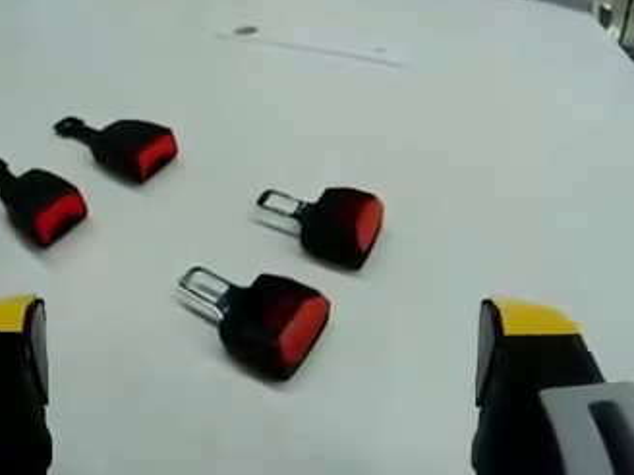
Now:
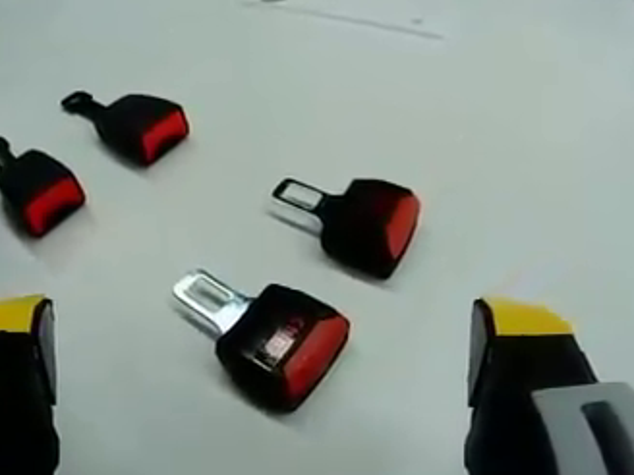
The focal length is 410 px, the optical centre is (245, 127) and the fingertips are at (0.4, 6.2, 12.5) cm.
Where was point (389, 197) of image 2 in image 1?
[357, 202]
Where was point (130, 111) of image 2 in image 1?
[123, 134]
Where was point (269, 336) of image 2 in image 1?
[264, 316]
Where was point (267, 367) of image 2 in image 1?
[264, 340]
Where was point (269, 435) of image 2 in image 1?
[265, 403]
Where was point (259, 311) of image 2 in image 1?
[253, 297]
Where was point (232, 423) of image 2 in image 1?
[231, 396]
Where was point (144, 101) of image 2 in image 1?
[135, 125]
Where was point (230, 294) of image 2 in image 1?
[226, 285]
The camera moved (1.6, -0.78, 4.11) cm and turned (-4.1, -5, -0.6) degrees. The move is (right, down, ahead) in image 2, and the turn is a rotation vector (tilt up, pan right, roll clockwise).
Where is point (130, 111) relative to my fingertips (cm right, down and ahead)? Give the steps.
In image 1: (123, 134)
Lens distortion: small
With the camera's turn undone = (123, 134) rotated by (4.1, 5, 0.6) degrees = (161, 104)
Parallax in x = 161 - 130 = 31 px
Pixels from centre = 161 - 245 = -84 px
Depth = (focal length × move right - pixels from centre × move ahead) / parallax = (410 × 1.6 - (-84) × 4.11) / 31 = (656 - (-345.24)) / 31 = 1001.24 / 31 = 32.3 cm
Right of the camera ≈ -9.3 cm
Down from the camera ≈ -1.3 cm
Offset = (right, down, depth) - fingertips = (-9.3, -1.3, 32.3) - (0.4, 6.2, 12.5) = (-9.7, -7.5, 19.8) cm
Between the fingers? no
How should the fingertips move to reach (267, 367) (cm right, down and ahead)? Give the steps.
In image 1: (264, 340)
Lens distortion: too large to triangulate
Depth ≈ 15.2 cm
Right of the camera ≈ 0.9 cm
Down from the camera ≈ 10.2 cm
Offset = (right, down, depth) - fingertips = (0.9, 10.2, 15.2) - (0.4, 6.2, 12.5) = (0.5, 4.0, 2.7) cm
Between the fingers? no
